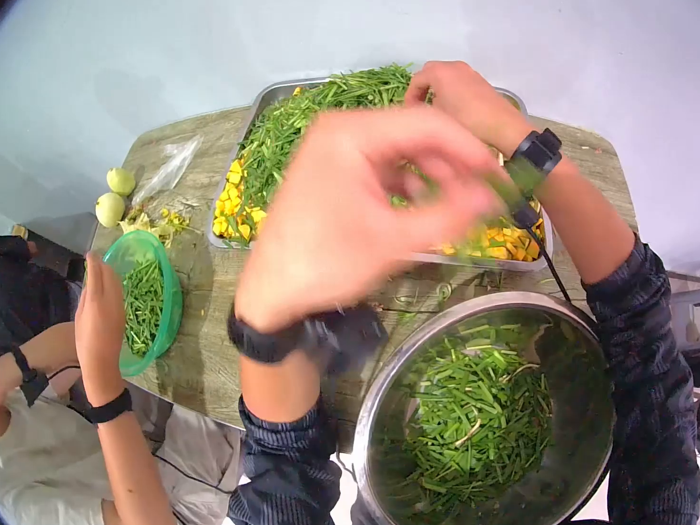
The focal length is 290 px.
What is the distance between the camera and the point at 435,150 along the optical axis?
0.115 metres

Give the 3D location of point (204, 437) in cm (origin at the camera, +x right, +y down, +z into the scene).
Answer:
(-30.1, 34.4, 45.7)

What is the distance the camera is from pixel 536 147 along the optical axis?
19.6 centimetres

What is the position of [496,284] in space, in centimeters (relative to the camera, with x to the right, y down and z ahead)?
(19.8, 2.9, 36.0)

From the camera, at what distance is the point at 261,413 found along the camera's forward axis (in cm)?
23.4

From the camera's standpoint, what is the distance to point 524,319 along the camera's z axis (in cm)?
35.8

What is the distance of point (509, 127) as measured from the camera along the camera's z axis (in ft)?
0.683

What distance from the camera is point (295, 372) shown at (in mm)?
219

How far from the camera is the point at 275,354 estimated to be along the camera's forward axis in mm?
182

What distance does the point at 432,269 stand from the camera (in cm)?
37.8

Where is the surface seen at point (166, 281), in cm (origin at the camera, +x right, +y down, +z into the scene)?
(-26.5, 2.4, 36.1)

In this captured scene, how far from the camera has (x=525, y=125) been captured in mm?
205
